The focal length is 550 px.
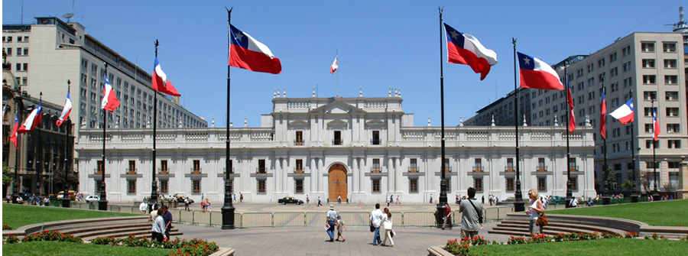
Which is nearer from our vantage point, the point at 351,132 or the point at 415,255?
the point at 415,255

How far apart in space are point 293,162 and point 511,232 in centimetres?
4472

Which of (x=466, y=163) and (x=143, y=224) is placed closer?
(x=143, y=224)

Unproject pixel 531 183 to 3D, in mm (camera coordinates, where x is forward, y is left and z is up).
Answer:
(65688, -22431, -6578)

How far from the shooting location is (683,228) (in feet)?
50.6

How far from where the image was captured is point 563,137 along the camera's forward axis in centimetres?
6619

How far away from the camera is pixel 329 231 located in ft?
68.9

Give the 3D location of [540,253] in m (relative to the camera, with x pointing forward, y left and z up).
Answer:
(12.60, -4.50, -2.87)

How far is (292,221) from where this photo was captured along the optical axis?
98.0 feet

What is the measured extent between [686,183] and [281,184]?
41408mm

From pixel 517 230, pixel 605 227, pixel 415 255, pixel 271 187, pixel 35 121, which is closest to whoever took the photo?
pixel 415 255

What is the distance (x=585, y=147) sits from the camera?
65812 millimetres

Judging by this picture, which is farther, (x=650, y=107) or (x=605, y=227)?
(x=650, y=107)

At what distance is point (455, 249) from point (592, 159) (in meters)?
59.8

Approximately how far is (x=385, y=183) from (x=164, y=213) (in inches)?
1969

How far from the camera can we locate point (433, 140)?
66.1 m

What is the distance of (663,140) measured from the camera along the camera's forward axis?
73.6m

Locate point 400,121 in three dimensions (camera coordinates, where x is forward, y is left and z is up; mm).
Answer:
(67250, -6969, 748)

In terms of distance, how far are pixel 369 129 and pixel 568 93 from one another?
30967 mm

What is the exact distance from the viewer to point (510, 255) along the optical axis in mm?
12336

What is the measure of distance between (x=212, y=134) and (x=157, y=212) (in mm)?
50636

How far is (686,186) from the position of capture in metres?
43.1

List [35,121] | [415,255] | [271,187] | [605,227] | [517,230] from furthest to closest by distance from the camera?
[271,187]
[35,121]
[517,230]
[605,227]
[415,255]
